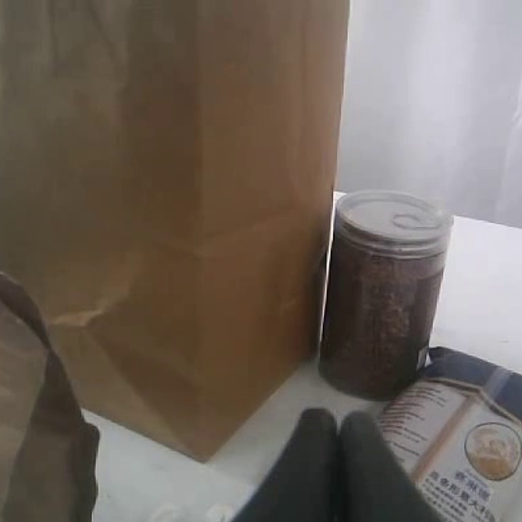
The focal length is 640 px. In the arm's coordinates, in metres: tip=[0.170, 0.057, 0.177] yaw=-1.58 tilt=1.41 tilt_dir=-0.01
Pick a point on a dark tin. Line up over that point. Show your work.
Dark tin: pixel (383, 295)
Spot straight below the gripper: below the image
Gap right in the image ≈ 0.034 m
Gap up in the image ≈ 0.252 m
Image right, in the arm's axes = (cos(yaw), sin(yaw)) = (cos(-1.58), sin(-1.58)) = (-0.009, -1.000)
Image up, in the arm's axes = (-sin(yaw), cos(yaw)) = (1.000, -0.009)
Move = gap right * image right + gap up * image up = 0.034 * (-0.009, -1.000) + 0.252 * (1.000, -0.009) = (0.252, -0.036) m
Goal = tip + move = (0.170, 0.057) + (0.252, -0.036) = (0.422, 0.021) m
Distance to move = sqrt(0.252^2 + (-0.036)^2) = 0.255 m
Lined up before moving (within 0.02 m)? 0.255 >= 0.02, so no
